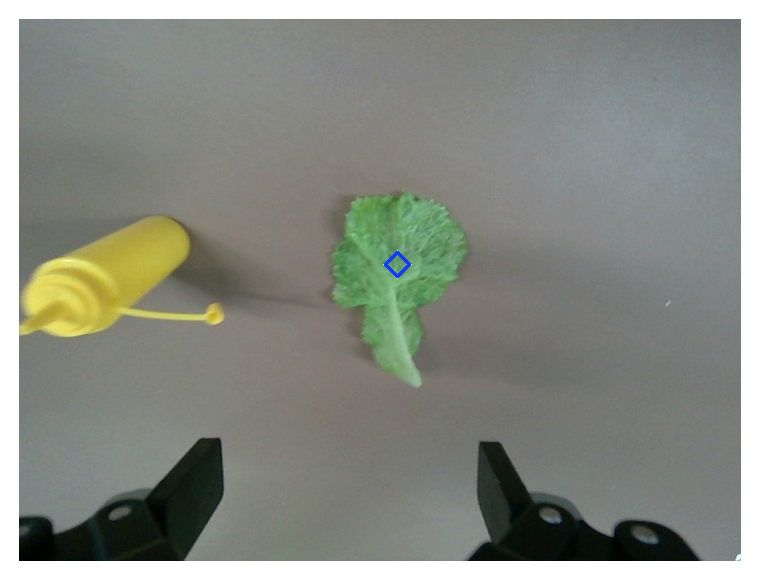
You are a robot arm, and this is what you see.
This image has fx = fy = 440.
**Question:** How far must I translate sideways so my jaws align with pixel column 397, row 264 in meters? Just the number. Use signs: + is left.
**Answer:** -0.025

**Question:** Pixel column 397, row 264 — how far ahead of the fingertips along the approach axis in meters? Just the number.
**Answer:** 0.224

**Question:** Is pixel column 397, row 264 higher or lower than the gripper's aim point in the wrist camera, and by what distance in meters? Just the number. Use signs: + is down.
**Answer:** -0.058

